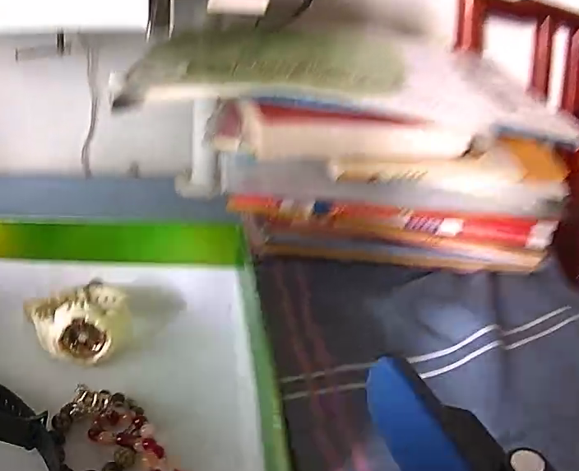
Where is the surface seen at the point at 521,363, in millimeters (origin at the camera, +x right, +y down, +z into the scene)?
(181, 95, 350)

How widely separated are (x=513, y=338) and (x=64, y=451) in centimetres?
33.2

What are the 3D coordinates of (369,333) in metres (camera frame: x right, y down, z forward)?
(0.059, 0.068, 0.353)

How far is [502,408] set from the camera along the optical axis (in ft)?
1.011

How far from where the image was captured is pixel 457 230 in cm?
43.5

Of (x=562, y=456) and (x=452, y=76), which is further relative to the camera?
(x=452, y=76)

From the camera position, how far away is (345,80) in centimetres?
33.4

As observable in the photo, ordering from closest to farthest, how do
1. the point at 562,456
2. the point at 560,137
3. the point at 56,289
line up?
1. the point at 562,456
2. the point at 56,289
3. the point at 560,137

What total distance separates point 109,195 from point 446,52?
1.281 feet

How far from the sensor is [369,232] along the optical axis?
425 millimetres

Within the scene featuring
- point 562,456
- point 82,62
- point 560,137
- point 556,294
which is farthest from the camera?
point 82,62

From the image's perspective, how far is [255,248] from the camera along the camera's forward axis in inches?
16.38

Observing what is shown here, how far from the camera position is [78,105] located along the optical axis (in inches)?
21.28

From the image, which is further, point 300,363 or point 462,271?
point 462,271

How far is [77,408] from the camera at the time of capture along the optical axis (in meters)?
0.255

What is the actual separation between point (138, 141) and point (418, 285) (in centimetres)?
37.0

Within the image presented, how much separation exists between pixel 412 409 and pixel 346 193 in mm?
292

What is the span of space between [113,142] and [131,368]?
1.161 ft

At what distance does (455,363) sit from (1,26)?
0.362 metres

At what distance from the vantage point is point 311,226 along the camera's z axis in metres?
0.422

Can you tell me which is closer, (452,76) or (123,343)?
(123,343)

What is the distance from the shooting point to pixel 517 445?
0.284 metres

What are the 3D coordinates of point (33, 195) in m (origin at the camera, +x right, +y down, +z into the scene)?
(-0.279, -0.043, 0.504)
